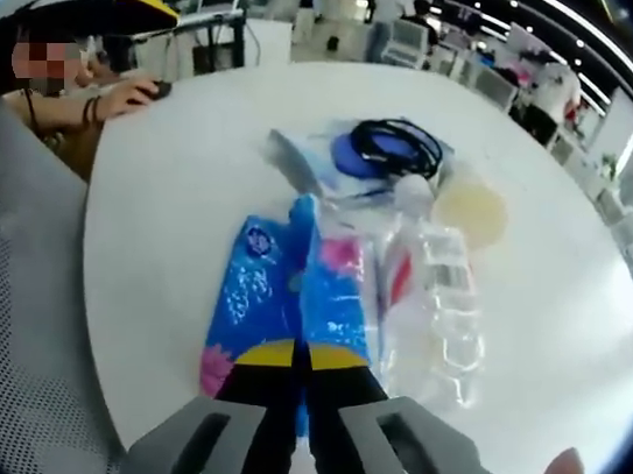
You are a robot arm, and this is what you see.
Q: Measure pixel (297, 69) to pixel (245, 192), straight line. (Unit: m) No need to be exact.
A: 0.43
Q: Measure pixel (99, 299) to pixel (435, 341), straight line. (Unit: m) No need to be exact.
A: 0.22
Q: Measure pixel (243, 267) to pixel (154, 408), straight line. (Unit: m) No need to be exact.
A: 0.11
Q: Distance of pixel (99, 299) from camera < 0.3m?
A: yes
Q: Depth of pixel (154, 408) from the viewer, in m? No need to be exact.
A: 0.10
